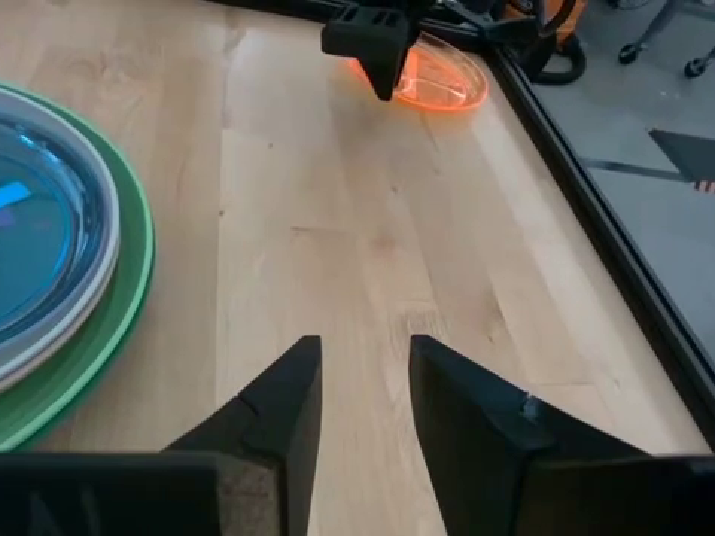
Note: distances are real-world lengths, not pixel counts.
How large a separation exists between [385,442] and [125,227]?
169 millimetres

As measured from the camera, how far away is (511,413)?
0.071 metres

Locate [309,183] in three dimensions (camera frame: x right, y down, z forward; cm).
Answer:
(-3.6, -6.1, 34.9)

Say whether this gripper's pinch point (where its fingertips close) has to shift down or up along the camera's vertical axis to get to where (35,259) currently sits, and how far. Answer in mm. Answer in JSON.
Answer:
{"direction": "up", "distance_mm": 23}

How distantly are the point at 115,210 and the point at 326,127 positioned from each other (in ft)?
0.712

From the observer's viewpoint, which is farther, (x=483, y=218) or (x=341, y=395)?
(x=483, y=218)

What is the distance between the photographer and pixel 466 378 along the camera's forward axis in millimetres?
83

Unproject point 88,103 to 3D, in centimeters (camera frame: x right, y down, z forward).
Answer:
(-19.4, -11.9, 33.1)

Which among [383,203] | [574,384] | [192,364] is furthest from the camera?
[383,203]

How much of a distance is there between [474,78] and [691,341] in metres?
0.327

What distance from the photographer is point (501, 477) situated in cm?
6.5

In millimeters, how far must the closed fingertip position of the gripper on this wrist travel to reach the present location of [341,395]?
153

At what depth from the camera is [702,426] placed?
316mm

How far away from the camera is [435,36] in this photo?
0.558 metres

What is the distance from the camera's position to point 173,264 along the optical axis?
271 mm

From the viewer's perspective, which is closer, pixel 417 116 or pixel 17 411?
pixel 17 411

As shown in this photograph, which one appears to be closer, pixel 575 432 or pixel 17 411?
pixel 575 432

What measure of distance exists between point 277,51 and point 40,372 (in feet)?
1.220

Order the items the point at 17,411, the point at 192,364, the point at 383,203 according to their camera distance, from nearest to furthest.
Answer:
the point at 17,411 → the point at 192,364 → the point at 383,203

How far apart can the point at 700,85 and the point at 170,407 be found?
406.2cm

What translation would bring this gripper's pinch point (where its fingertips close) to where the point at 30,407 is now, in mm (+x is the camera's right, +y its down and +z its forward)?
(-121, 32, 56)

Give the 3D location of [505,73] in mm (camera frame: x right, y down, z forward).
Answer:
(161, -214, 545)

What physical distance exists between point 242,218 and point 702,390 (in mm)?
312

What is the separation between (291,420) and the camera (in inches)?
2.59

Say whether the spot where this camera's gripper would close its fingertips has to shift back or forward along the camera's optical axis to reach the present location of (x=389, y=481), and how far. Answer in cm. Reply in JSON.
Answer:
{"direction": "forward", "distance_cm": 12.4}

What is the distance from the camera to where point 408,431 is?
0.833 feet

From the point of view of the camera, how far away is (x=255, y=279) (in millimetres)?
282
